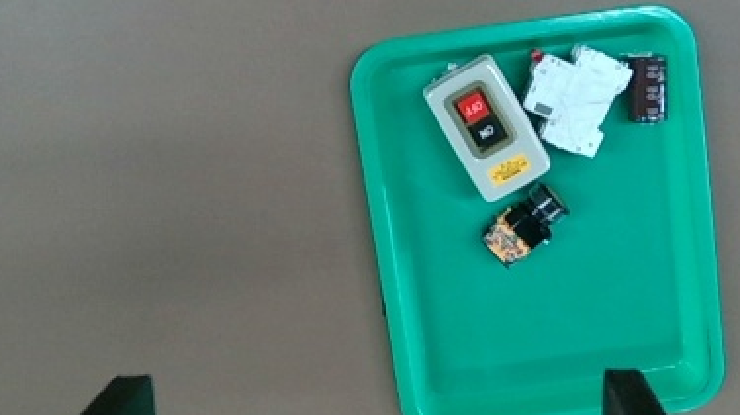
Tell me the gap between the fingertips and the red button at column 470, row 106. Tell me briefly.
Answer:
0.394 metres.
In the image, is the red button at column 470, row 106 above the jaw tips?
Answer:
Yes.
